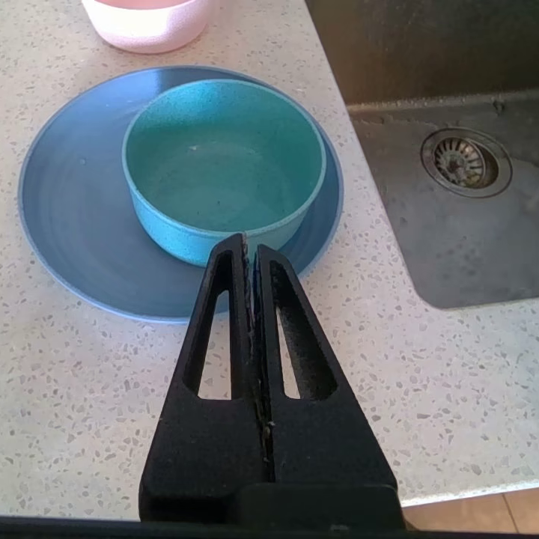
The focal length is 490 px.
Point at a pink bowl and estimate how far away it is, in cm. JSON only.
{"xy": [147, 27], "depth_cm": 37.2}
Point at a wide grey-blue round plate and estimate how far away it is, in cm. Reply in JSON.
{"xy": [94, 248], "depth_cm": 28.6}
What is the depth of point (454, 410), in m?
0.254
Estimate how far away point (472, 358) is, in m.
0.268
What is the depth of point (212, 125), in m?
0.321
